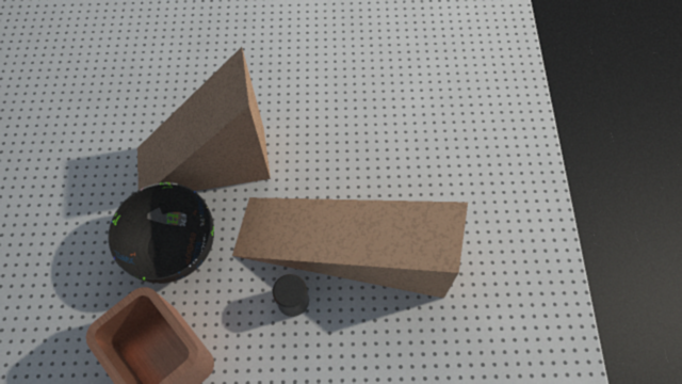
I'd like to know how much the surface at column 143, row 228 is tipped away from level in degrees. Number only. 46
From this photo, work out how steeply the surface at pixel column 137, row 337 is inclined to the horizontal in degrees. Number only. 1
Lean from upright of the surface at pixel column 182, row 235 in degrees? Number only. 90
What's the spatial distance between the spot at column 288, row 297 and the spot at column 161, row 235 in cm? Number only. 13
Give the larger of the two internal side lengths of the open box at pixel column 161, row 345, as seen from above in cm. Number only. 6
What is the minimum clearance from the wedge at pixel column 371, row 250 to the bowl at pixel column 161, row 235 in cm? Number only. 2
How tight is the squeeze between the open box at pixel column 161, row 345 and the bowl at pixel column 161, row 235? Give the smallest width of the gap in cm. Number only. 1
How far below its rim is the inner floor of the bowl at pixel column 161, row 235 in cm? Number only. 4
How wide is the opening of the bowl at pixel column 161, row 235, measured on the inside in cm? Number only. 8
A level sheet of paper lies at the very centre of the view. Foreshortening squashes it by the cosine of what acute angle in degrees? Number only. 24
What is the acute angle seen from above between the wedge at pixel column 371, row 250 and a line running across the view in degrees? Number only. 12
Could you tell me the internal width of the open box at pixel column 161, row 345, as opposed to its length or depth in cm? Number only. 5
